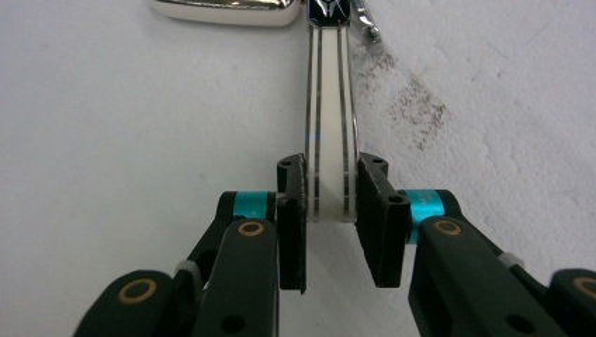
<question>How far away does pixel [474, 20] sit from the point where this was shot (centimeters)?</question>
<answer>12.8 cm</answer>
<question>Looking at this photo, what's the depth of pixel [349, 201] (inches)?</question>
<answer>3.4 in</answer>
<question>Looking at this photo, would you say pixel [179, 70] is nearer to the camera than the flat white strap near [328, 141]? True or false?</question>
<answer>False</answer>
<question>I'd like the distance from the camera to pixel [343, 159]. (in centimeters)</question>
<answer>8.9 cm</answer>
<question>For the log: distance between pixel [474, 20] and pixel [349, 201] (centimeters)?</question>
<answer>10.2 cm</answer>
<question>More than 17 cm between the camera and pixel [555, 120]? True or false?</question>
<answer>False</answer>
